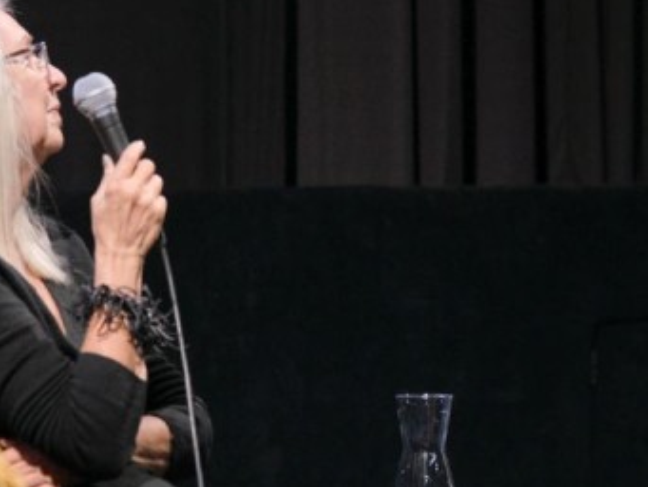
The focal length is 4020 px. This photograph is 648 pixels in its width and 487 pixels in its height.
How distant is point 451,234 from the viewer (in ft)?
27.7

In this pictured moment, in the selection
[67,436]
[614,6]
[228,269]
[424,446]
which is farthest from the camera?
[614,6]

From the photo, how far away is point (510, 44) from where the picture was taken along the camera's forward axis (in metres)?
9.22

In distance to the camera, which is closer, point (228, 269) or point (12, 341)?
point (12, 341)

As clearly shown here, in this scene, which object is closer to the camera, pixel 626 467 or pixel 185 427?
pixel 185 427

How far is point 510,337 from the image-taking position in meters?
8.63

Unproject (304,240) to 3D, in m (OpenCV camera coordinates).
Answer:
(-0.04, -0.01, 8.03)

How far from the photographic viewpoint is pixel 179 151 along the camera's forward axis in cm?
884

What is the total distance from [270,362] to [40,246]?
283 centimetres

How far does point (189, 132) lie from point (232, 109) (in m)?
0.16

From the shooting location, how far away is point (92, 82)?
496 cm

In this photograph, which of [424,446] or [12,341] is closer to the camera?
[12,341]

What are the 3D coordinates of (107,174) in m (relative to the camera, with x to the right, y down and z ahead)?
(-0.27, -0.09, 4.96)

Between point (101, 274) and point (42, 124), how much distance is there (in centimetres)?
35

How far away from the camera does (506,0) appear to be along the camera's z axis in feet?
30.2

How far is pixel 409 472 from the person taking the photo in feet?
18.4

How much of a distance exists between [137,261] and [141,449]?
15.1 inches

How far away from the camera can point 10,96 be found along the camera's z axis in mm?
4975

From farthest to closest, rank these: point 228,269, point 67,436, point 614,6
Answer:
point 614,6
point 228,269
point 67,436

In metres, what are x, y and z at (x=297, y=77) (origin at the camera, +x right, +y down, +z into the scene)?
(-0.06, -0.37, 8.92)

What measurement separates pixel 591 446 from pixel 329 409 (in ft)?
3.45

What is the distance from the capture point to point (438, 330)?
27.6ft

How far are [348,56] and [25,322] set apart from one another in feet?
14.0
